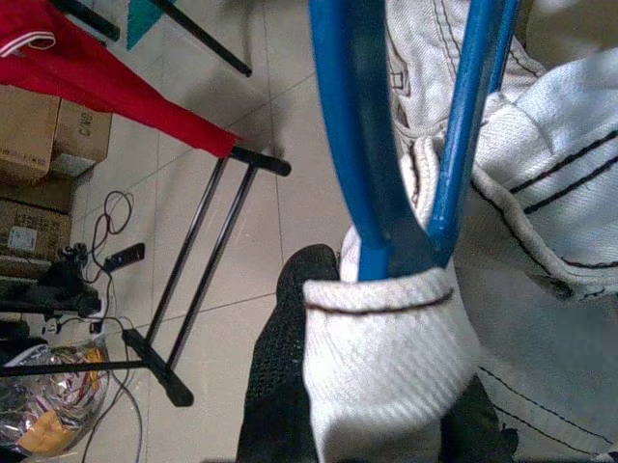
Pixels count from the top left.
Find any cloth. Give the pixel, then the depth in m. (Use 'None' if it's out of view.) (386, 353), 0.060 meters
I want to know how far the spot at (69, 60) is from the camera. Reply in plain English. 0.631 meters or so.
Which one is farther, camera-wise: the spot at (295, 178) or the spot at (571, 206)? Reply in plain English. That's the spot at (295, 178).
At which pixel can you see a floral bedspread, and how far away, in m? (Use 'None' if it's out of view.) None
